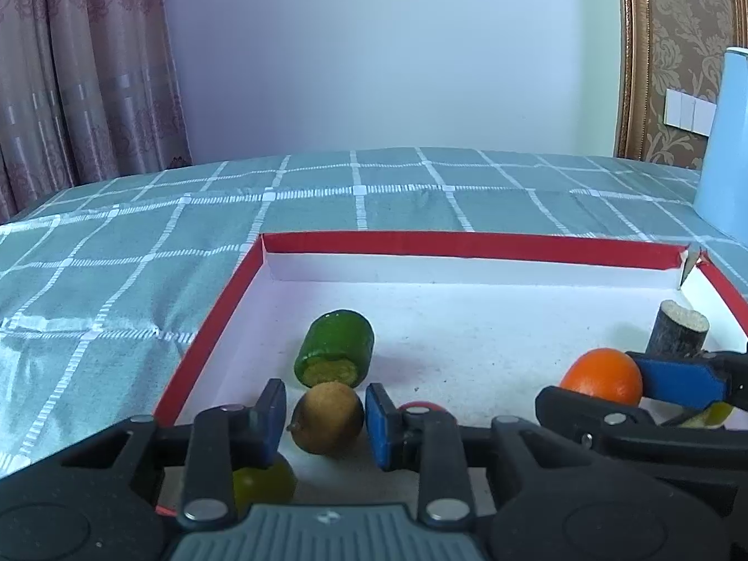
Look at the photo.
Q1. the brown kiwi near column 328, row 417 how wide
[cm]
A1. 2.4 cm

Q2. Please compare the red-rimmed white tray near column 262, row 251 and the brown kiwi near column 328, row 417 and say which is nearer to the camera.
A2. the brown kiwi

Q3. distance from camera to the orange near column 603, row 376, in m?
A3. 0.128 m

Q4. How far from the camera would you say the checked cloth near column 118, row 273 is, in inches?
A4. 12.0 in

